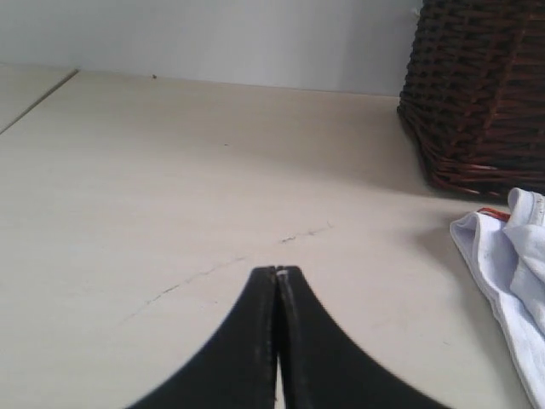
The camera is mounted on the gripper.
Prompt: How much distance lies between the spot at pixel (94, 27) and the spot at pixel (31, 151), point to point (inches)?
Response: approximately 10.2 inches

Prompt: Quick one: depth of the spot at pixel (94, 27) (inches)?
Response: approximately 25.5 inches

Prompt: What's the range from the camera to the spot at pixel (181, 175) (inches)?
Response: approximately 18.0 inches

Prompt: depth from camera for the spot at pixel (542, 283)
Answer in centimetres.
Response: approximately 32.9 centimetres

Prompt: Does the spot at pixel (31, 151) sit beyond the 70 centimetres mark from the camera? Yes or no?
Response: no

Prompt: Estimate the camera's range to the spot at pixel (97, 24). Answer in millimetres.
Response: approximately 643 millimetres

